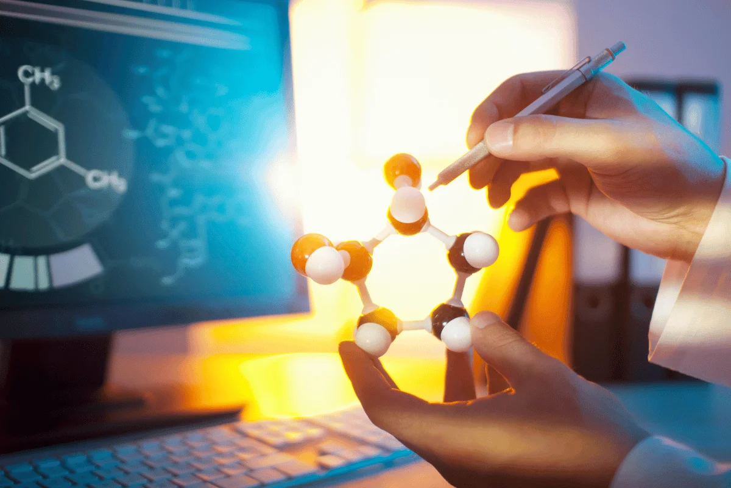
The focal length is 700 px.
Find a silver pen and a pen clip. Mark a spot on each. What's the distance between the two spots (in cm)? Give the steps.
Silver pen: at (536, 107), depth ≈ 39.3 cm
Pen clip: at (566, 74), depth ≈ 41.0 cm
Gap across the image ≈ 3.2 cm
Depth gap = 41.0 − 39.3 = 1.7 cm
Total distance = √(gap across the image² + depth gap²) = √(3.2² + 1.7²) = 3.6 cm
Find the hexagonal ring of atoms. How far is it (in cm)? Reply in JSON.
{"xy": [360, 265], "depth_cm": 35.9}
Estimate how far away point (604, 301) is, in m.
0.57
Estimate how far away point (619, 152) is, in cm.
38.7
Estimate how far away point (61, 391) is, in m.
0.50
